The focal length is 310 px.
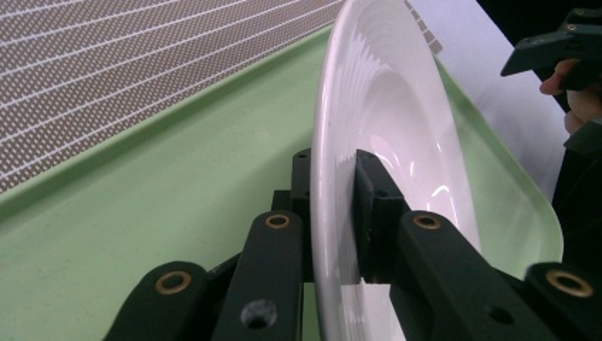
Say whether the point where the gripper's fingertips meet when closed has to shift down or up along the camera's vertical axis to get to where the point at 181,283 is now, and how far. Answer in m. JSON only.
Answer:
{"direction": "down", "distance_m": 0.021}

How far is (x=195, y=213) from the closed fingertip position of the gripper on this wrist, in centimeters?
6.9

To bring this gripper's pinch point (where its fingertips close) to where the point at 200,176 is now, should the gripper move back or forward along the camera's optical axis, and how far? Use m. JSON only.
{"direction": "forward", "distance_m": 0.039}

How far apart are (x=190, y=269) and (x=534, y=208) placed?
0.33 m

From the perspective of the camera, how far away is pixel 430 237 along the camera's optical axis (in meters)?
0.07

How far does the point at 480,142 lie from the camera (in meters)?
0.28

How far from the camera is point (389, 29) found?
0.14 meters

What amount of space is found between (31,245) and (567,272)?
0.527ft

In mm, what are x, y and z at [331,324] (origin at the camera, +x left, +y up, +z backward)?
(-6, -33, -65)

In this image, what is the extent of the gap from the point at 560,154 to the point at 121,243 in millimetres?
449

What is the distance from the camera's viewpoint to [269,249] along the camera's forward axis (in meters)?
0.07

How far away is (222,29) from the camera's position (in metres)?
0.19

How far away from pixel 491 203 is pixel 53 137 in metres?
0.30

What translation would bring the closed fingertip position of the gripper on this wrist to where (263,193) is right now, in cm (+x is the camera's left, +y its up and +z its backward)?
(3.0, -1.0, -5.2)

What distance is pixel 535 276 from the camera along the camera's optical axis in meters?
0.06

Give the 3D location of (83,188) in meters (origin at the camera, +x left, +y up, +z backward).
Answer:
(0.089, -0.007, -0.125)

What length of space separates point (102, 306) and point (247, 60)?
0.15 metres

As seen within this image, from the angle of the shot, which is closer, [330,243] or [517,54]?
[330,243]

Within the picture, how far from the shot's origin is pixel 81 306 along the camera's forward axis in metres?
0.11

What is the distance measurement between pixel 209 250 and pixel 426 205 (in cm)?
13.7

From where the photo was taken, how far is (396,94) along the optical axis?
17.7 centimetres

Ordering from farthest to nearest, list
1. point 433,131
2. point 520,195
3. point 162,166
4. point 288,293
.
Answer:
point 520,195 → point 433,131 → point 162,166 → point 288,293

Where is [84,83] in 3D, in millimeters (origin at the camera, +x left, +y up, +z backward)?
(101, 41, -142)

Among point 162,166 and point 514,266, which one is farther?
point 514,266

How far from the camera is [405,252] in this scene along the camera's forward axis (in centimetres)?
7.0

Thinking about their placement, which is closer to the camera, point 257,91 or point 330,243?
point 330,243

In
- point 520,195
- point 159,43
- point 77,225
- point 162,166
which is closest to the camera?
point 77,225
